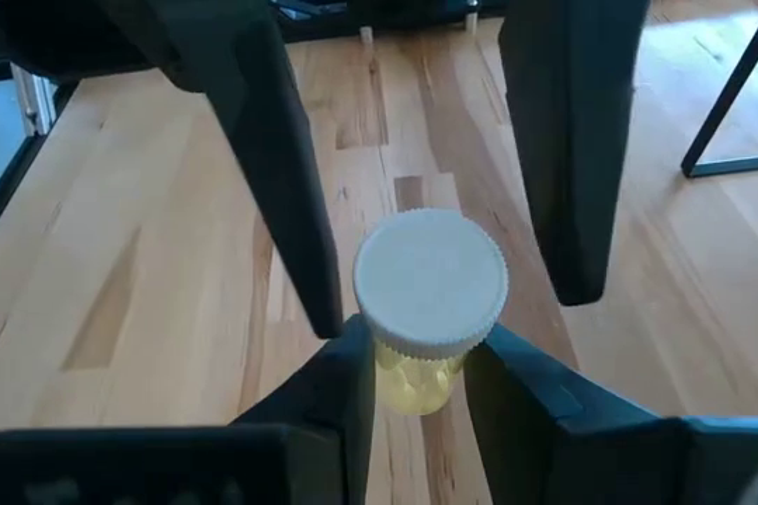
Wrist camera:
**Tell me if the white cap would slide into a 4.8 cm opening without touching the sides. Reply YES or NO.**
YES

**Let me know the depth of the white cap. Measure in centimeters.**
around 7.4 cm

